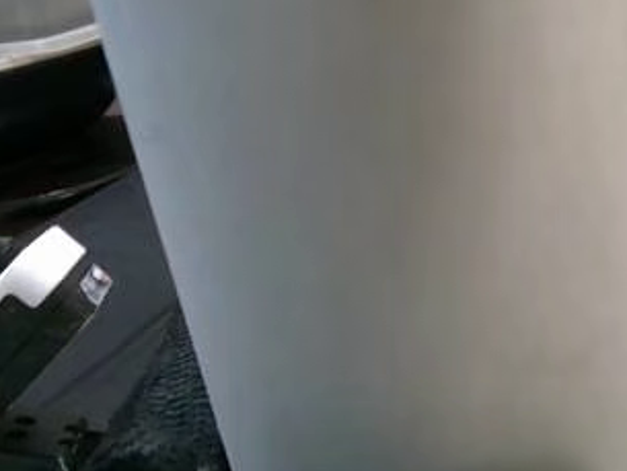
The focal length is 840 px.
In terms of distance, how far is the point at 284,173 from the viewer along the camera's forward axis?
0.058 metres

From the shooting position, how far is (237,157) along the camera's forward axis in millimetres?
59

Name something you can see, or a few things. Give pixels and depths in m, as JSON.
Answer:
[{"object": "tube", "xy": [377, 173], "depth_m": 0.056}]

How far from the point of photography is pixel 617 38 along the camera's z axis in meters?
0.057

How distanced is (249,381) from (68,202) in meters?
0.498

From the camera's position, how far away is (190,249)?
62mm

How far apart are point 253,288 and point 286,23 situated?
0.060 feet

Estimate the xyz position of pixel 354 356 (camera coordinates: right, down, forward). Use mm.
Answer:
(3, 8, 56)

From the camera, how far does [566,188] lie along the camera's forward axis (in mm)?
57

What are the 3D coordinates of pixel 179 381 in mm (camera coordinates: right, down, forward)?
(-11, 12, 70)

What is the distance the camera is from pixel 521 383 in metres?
0.055

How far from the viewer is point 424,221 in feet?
0.184

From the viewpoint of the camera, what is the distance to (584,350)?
0.056 metres

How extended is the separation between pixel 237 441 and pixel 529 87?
33 millimetres
